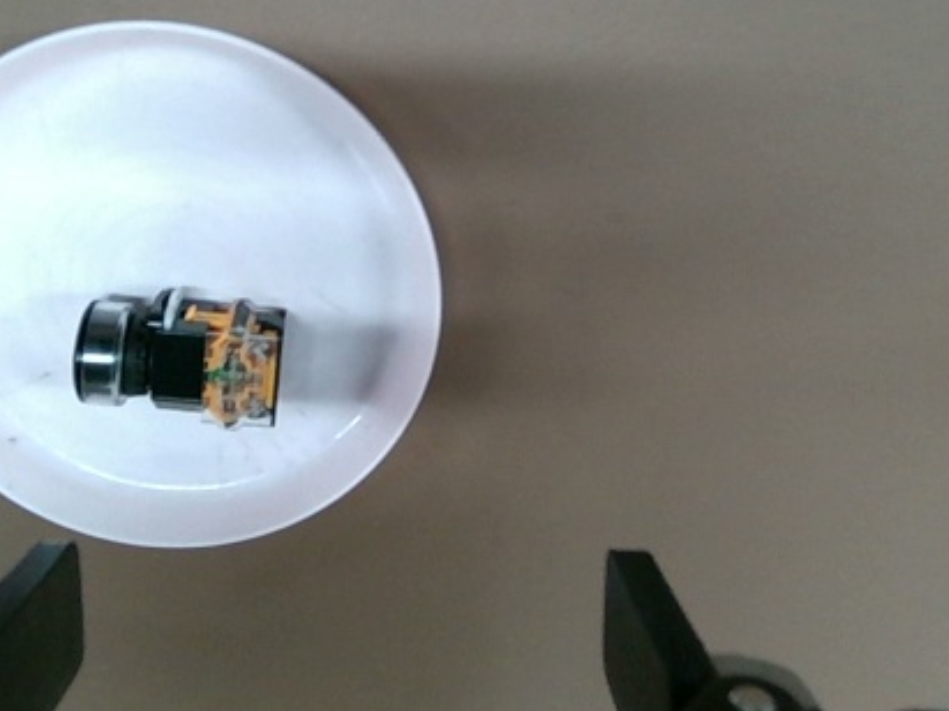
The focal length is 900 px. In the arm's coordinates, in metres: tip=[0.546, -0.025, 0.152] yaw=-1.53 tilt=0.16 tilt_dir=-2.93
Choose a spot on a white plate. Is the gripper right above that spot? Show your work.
White plate: pixel (135, 160)
Where the gripper would land: (361, 296)
Error right in the picture ≈ -0.074 m
Error up in the picture ≈ 0.050 m
Picture right, in the arm's axes = (cos(yaw), sin(yaw)) = (cos(-1.53), sin(-1.53)) = (0.041, -0.999)
Picture up, in the arm's axes = (-sin(yaw), cos(yaw)) = (0.999, 0.041)
Move = error right × picture right + error up × picture up = -0.074 × (0.041, -0.999) + 0.050 × (0.999, 0.041) = (0.047, 0.076) m
Target = tip + move = (0.546, -0.025) + (0.047, 0.076) = (0.593, 0.051) m
Length of the move = √(0.047² + 0.076²) = 0.089 m
Lined up (within 0.02 m)? 0.089 ≥ 0.02, so no
